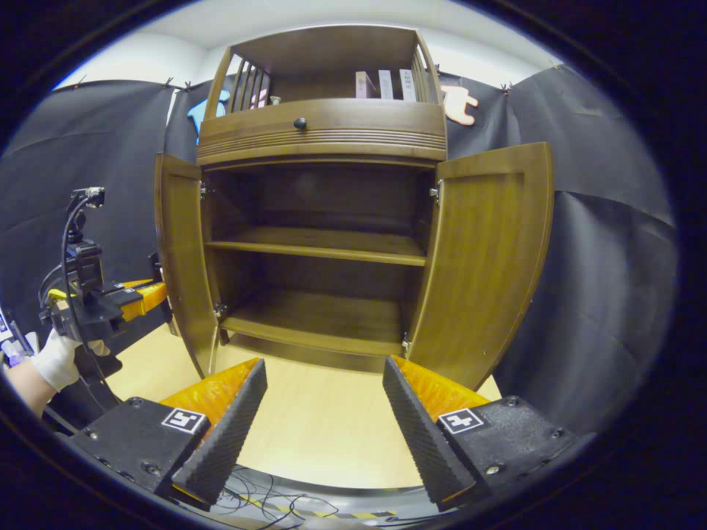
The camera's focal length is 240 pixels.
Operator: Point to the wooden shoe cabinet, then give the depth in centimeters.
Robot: (322, 132), 39.7 centimeters
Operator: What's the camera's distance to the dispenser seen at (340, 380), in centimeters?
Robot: Can't see any dispenser.
